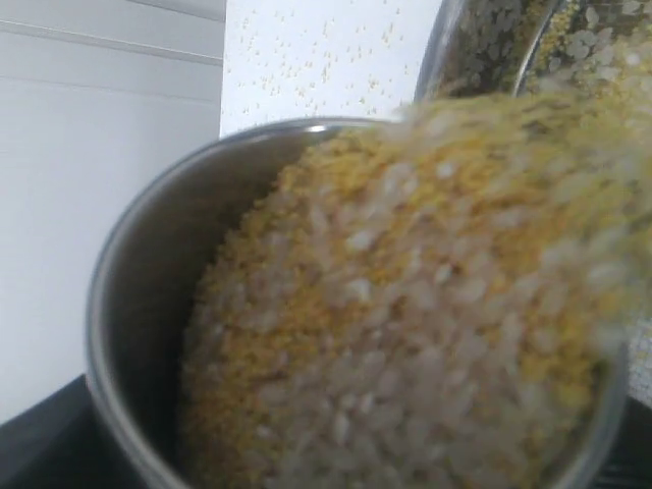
For this photo, is the surface at 643,70 or the surface at 352,96 closer to the camera?
(A) the surface at 352,96
(B) the surface at 643,70
Answer: (B) the surface at 643,70
Note to self: check how much farther the surface at 332,49 is from the camera than the surface at 397,473.
(A) 4 in
(B) 8 in
Answer: (B) 8 in
Need depth of the surface at 599,16 from the camera.
(A) 10 in
(B) 6 in
Answer: (B) 6 in
How far into the scene is the surface at 636,36, counting from the camera?
(A) 6 in
(B) 8 in
(C) 4 in
(D) 12 in
Answer: (A) 6 in
